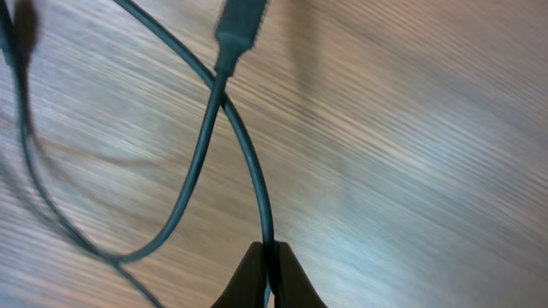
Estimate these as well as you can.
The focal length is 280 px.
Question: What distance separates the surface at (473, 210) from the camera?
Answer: 185mm

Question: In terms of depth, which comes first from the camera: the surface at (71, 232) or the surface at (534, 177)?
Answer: the surface at (534, 177)

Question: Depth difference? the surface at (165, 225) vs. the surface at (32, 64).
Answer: 44mm

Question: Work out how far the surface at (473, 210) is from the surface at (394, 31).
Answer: 133mm

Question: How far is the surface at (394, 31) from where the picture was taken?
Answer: 141mm

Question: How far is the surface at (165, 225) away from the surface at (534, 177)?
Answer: 246mm

